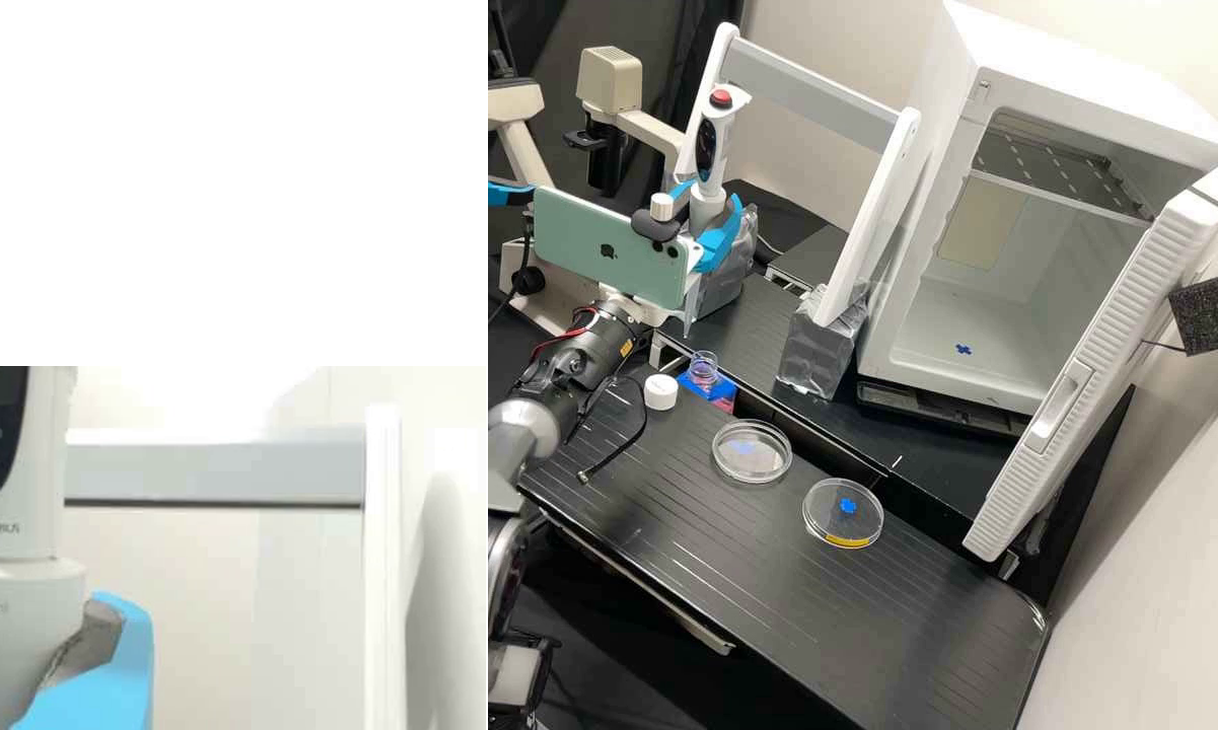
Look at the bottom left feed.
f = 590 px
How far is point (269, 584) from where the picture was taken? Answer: 0.599 meters from the camera.
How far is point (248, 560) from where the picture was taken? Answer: 1.135 meters from the camera.
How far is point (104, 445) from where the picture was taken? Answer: 0.376 meters from the camera.
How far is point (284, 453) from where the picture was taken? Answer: 0.357 meters from the camera.
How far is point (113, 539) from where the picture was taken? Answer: 1.191 meters from the camera.
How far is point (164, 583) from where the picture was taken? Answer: 1.160 meters from the camera.
